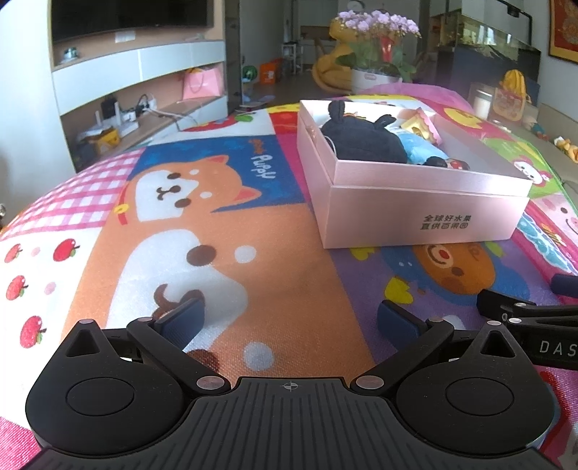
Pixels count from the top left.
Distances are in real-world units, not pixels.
The segment joining the spot at pixel (285, 144) and the spot at pixel (310, 212) has a length of 0.16 meters.
Measured from the camera, the spot at pixel (442, 157) is 0.24 meters away.
The spot at pixel (170, 418) sits 0.05 meters from the camera.
